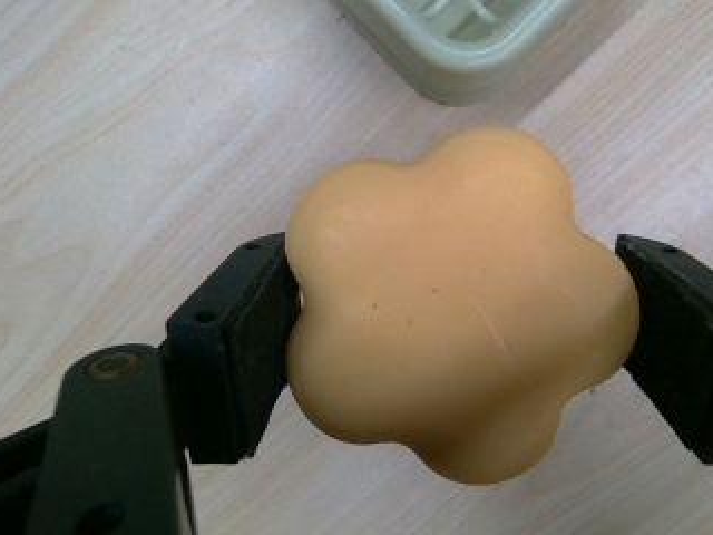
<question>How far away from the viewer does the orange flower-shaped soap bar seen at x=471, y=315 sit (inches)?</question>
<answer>3.1</answer>
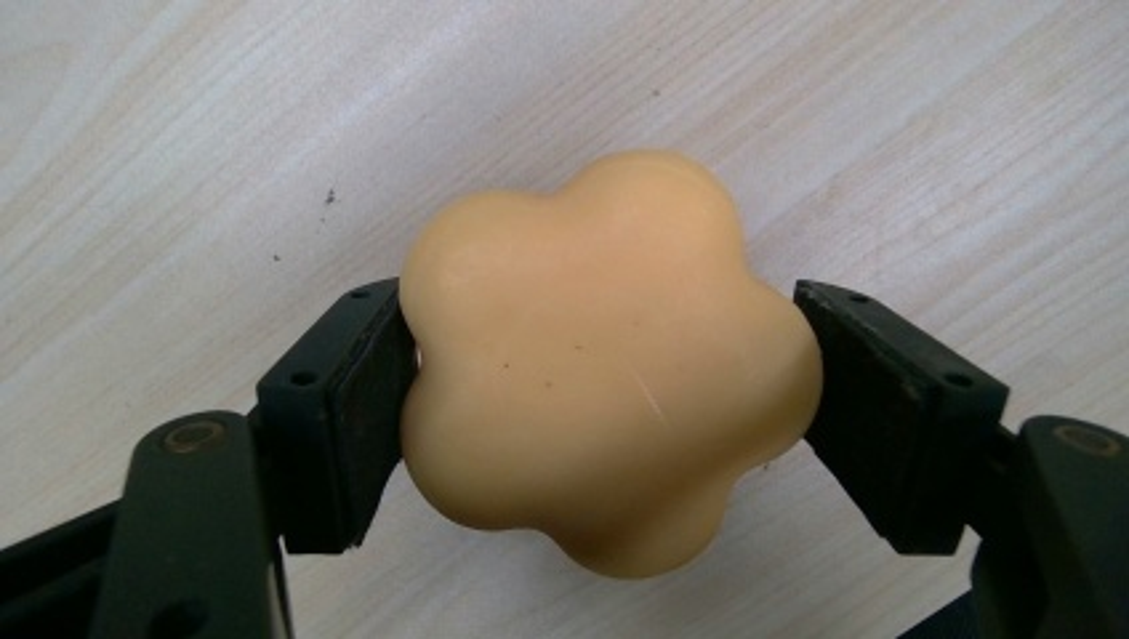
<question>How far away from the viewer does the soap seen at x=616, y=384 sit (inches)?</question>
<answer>3.1</answer>
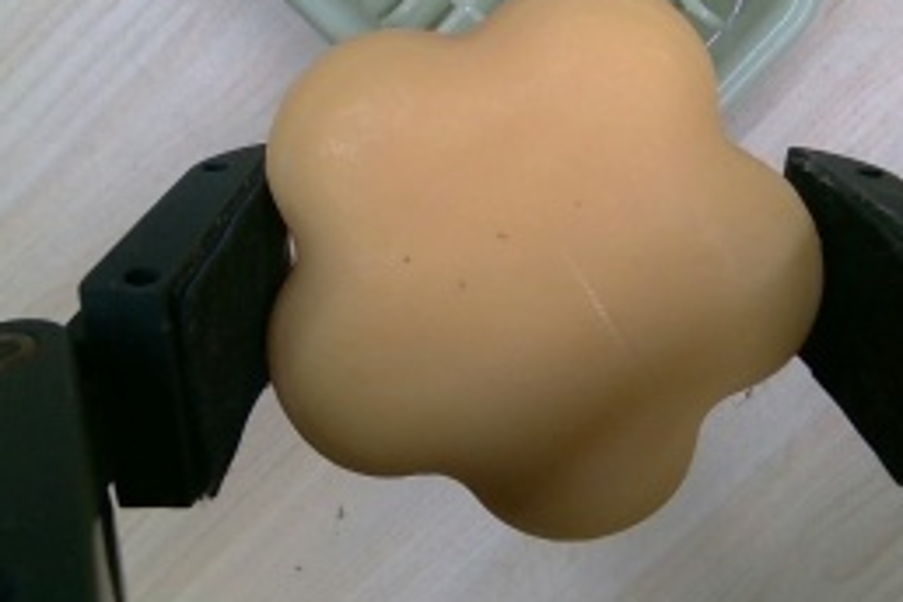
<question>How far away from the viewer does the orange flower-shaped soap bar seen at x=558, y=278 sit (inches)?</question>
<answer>3.1</answer>
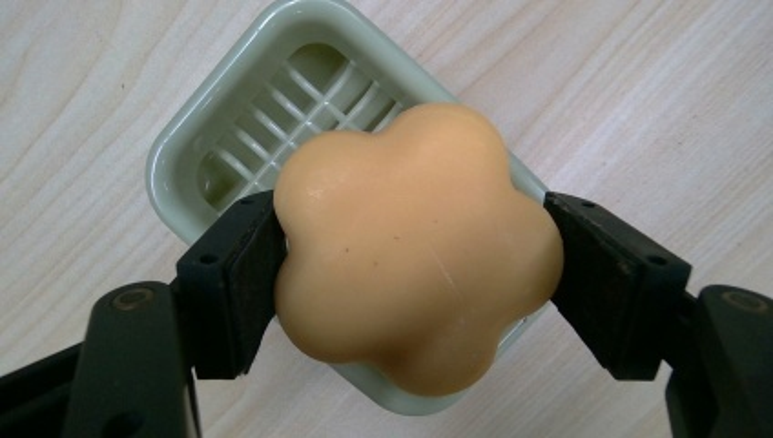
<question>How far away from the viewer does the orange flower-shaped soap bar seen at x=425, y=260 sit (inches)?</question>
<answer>3.1</answer>
